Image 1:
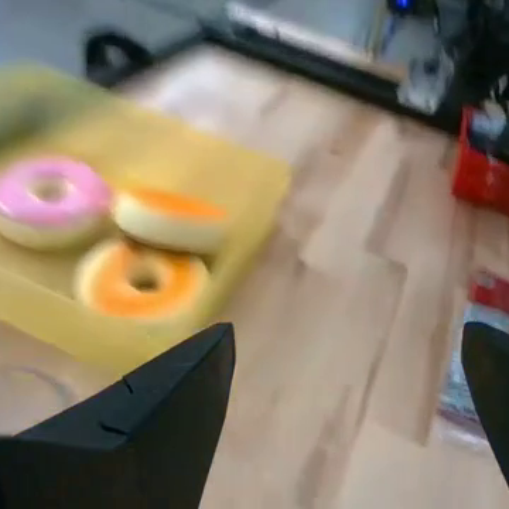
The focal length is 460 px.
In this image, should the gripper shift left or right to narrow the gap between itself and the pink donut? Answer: left
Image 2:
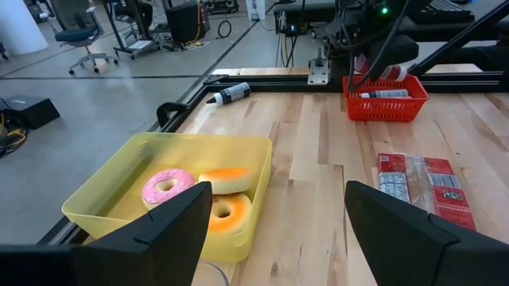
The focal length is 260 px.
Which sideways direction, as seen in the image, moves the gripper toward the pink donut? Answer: left
